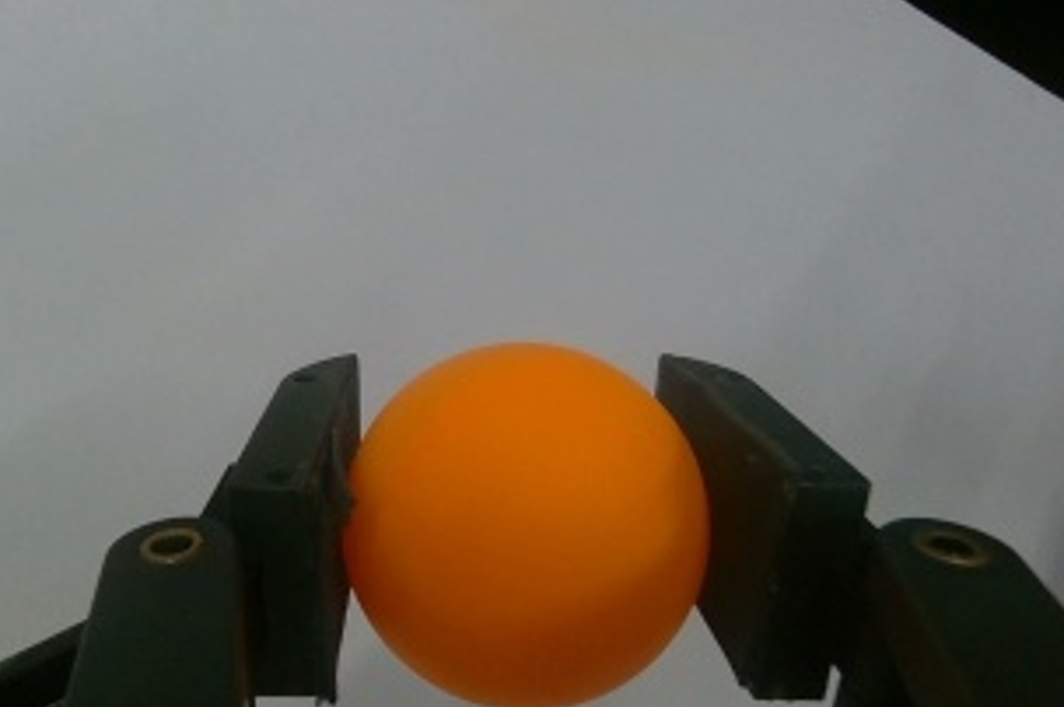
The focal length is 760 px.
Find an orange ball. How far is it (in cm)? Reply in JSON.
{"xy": [526, 540], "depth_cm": 8.0}
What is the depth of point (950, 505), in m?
0.21
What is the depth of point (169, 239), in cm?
19.1
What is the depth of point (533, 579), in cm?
8.0
